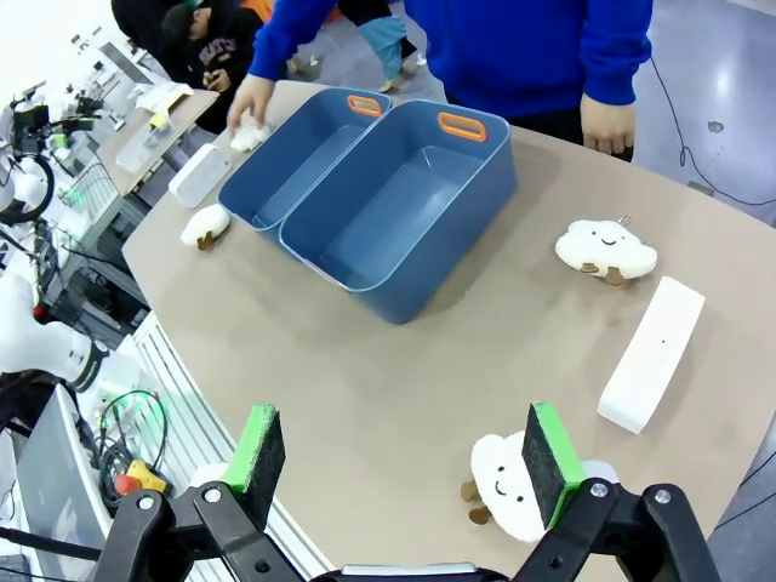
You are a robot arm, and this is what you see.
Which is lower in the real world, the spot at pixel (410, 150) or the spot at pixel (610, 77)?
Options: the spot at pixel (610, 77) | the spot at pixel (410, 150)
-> the spot at pixel (410, 150)
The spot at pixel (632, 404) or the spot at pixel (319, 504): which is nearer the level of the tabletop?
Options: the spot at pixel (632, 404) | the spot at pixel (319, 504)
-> the spot at pixel (319, 504)
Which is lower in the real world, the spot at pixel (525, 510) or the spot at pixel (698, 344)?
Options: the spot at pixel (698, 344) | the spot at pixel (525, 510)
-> the spot at pixel (698, 344)
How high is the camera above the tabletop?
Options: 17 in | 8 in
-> 17 in
